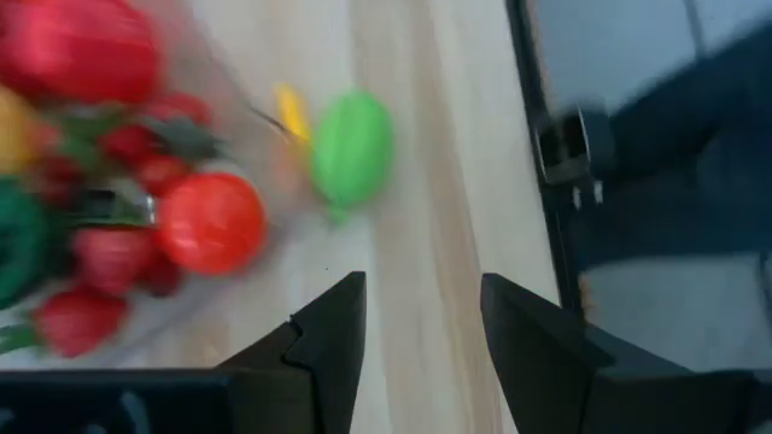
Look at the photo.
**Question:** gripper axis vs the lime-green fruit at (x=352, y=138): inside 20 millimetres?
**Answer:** no

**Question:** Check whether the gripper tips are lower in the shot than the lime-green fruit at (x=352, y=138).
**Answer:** yes

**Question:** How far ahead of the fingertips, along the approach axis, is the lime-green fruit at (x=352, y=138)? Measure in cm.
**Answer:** 13.0 centimetres

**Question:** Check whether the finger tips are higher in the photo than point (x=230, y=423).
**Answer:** yes

